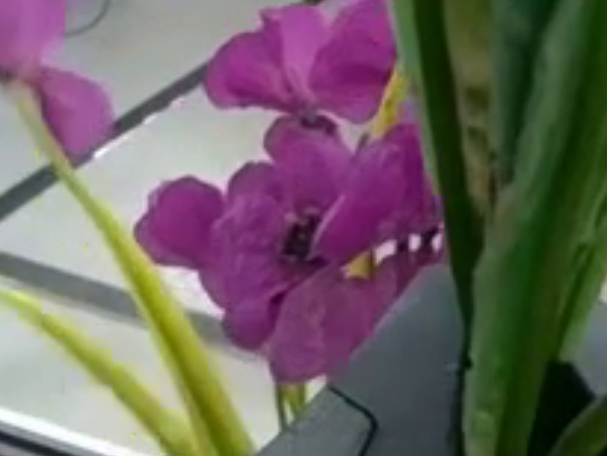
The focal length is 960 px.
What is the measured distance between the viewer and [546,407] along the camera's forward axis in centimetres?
8.3

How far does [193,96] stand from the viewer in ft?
9.341

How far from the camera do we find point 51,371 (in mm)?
1783

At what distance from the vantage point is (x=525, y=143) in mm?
75

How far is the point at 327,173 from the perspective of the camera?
0.135m

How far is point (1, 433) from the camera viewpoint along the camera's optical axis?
46.8cm

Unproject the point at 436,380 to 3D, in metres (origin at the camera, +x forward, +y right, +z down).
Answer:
(0.076, 0.011, 0.012)

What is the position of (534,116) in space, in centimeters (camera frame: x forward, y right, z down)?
(7.3, 1.8, -0.9)

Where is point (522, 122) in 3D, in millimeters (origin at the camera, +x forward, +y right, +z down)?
(75, 18, -8)

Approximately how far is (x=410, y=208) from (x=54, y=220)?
215.1cm

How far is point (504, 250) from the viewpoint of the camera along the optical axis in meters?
0.079

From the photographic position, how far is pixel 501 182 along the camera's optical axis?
77 mm

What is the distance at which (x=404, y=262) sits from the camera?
0.132 metres
